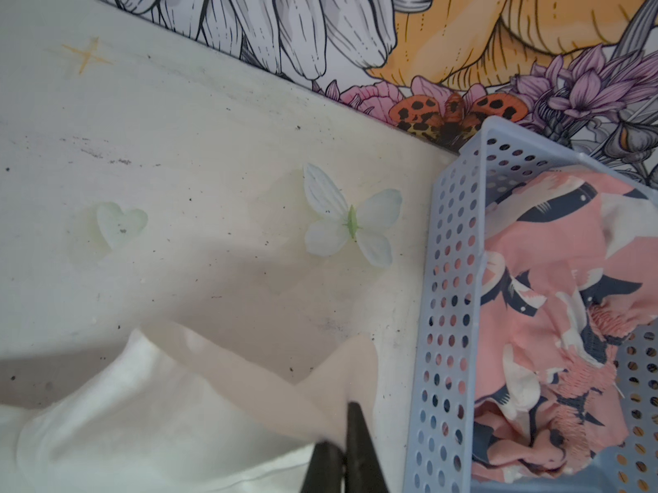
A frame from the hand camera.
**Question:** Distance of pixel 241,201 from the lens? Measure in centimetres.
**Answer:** 25

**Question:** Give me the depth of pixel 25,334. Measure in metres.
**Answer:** 0.19

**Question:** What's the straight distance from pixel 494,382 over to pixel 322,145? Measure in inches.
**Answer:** 10

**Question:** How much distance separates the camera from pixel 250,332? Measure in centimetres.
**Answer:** 22

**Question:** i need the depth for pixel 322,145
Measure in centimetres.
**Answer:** 28

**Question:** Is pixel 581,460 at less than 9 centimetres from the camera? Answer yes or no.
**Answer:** No

